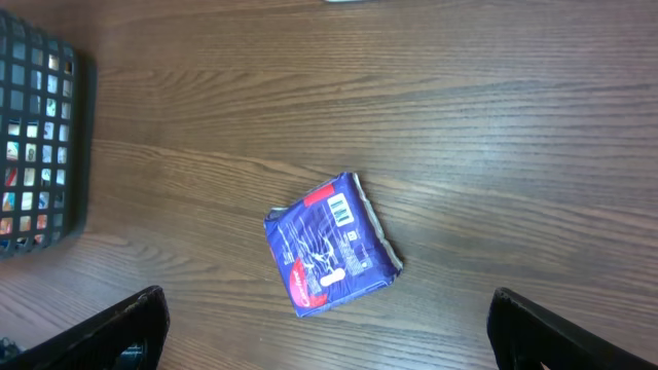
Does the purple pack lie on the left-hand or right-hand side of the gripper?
Right.

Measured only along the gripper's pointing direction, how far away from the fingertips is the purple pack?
0.218 m.

